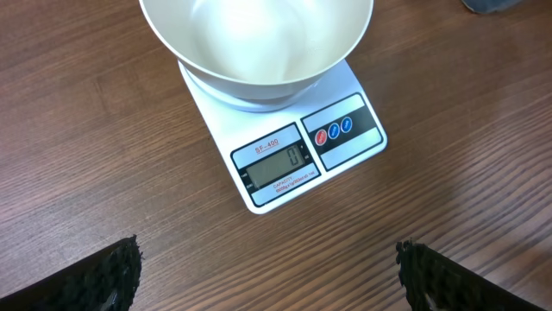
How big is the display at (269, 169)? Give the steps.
Real span ≈ 5.1 cm
Endpoints: (250, 179), (300, 153)
Apparent span = √((300 - 250)² + (179 - 153)²) = 56 px
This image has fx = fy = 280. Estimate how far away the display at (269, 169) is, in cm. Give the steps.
Depth = focal length × real span / apparent span = 280 × 5.1 / 56 = 25.5 cm
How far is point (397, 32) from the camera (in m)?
0.322
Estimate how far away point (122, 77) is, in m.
0.277
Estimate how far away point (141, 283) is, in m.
0.240
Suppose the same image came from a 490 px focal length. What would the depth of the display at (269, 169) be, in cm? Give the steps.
Depth = focal length × real span / apparent span = 490 × 5.1 / 56 = 44.6 cm
